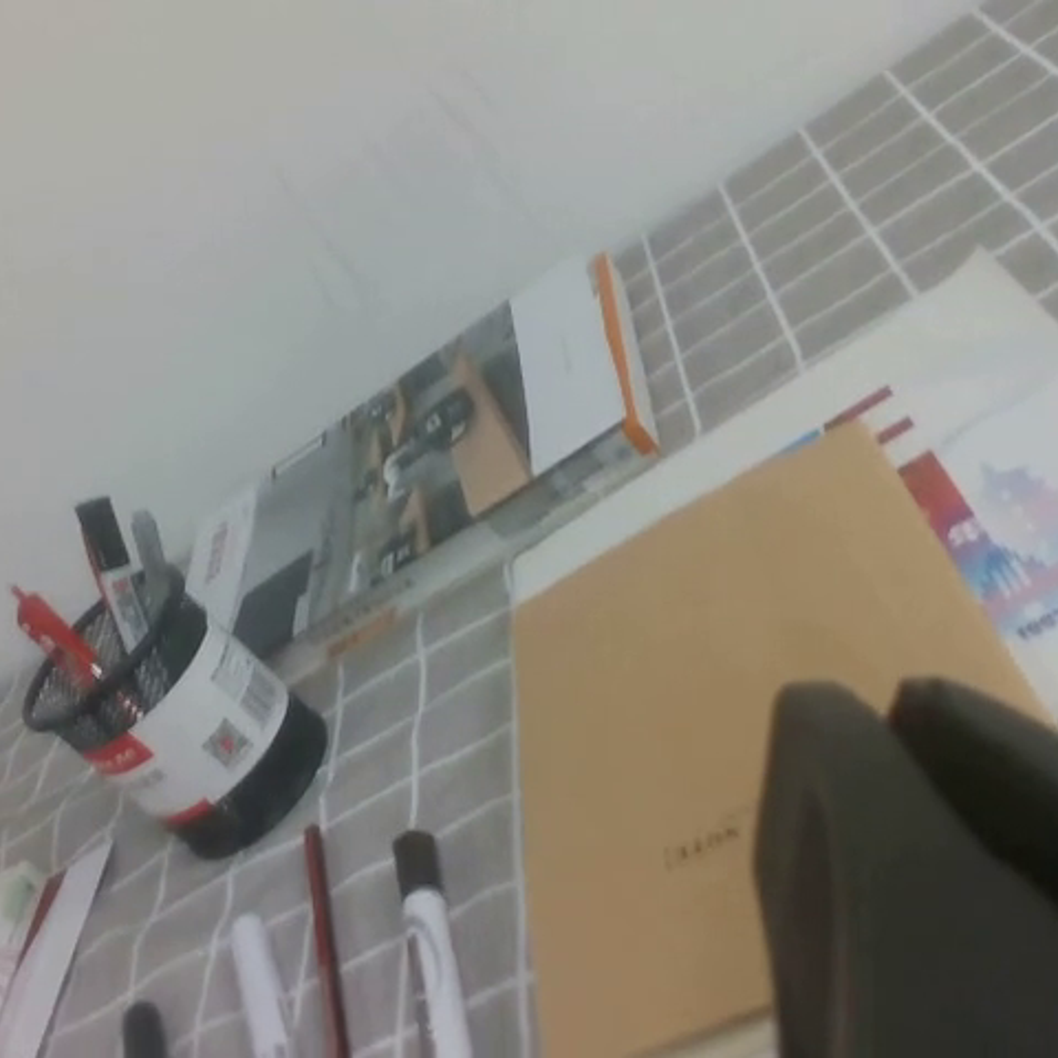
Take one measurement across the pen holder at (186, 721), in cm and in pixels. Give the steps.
Physical size ≈ 7.6 cm
Edges: (124, 789), (241, 645)
Size in pixels = √((241 − 124)² + (789 − 645)²) = 186 px
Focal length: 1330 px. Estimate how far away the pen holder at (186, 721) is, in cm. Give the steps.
Depth = focal length × physical size / size in pixels = 1330 × 7.6 / 186 = 54.3 cm
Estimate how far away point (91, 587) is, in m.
0.93
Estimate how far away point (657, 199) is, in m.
0.76
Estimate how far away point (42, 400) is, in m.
0.85
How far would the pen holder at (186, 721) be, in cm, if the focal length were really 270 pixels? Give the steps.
Depth = focal length × physical size / size in pixels = 270 × 7.6 / 186 = 11.0 cm
